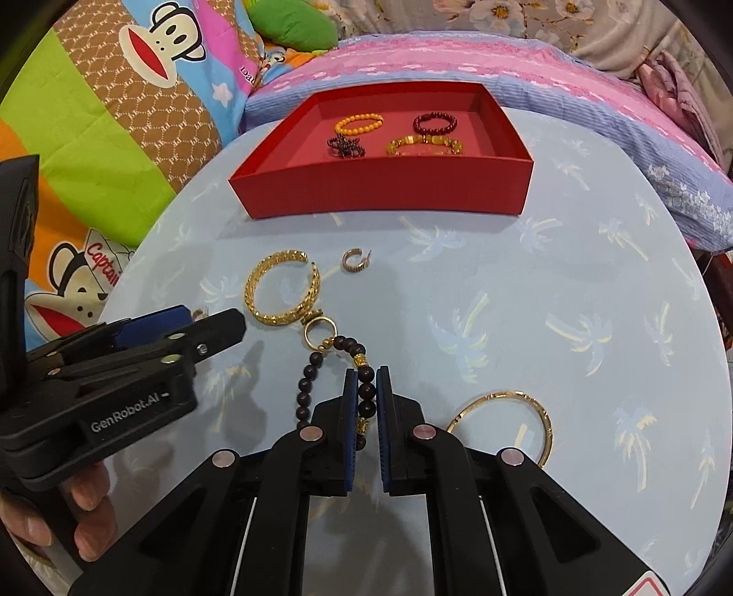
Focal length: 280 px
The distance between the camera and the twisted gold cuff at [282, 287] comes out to 198 millimeters.
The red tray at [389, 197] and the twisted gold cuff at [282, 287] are 105 millimeters apart.
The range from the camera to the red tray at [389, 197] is 205 millimeters.
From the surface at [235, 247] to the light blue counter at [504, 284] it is 221 millimeters.
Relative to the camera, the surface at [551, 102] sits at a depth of 299 millimeters.
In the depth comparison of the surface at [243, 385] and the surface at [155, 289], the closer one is the surface at [243, 385].
